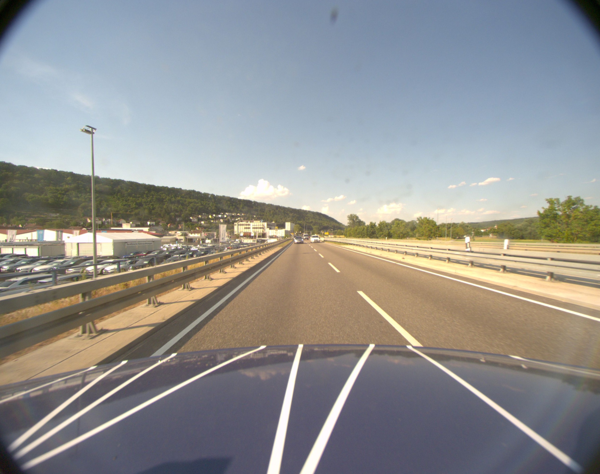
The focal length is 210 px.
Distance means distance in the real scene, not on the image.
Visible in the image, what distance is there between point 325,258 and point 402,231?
66.5 metres

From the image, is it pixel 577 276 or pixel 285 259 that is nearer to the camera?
pixel 577 276

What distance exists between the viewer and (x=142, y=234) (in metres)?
49.5

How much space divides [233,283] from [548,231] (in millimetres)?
39542

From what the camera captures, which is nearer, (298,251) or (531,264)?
(531,264)

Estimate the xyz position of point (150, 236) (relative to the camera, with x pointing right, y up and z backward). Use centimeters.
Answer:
(-3517, 57, -4915)

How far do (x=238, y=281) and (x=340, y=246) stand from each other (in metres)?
19.0

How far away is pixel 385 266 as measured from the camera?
385 inches

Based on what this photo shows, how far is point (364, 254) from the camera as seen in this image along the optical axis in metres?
15.5

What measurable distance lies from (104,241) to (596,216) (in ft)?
241

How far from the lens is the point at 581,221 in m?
24.9

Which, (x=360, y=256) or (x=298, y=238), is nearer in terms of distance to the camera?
(x=360, y=256)

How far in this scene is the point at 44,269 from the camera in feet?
78.6

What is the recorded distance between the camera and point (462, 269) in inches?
328

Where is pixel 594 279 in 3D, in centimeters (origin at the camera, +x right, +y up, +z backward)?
(653, -89, -470)

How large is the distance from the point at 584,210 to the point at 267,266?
3962cm

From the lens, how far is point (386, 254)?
47.8 ft

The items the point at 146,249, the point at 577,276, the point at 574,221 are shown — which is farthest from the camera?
the point at 146,249

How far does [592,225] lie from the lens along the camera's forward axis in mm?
23852

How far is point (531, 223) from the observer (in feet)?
94.0

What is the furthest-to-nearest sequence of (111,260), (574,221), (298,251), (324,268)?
(574,221)
(111,260)
(298,251)
(324,268)

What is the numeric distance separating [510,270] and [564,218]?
3147cm

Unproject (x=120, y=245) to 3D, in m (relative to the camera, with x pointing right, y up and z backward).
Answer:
(-34.98, -1.25, -40.89)
